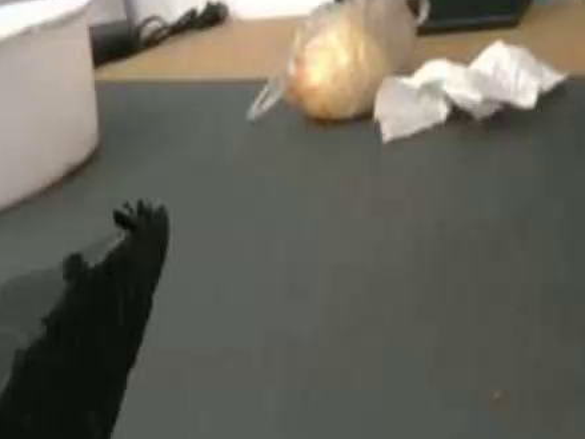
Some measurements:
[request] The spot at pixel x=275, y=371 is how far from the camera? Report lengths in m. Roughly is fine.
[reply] Looks like 0.26 metres.
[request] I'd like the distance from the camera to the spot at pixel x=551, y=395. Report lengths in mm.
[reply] 215 millimetres or so.
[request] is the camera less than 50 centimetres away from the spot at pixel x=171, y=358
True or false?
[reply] true
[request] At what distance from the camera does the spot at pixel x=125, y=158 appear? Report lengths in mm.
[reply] Estimated at 533 millimetres.
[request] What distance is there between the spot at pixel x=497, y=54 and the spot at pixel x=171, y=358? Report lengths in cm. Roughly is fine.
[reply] The distance is about 29 centimetres.
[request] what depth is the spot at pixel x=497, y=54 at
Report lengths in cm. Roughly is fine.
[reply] Approximately 45 centimetres.
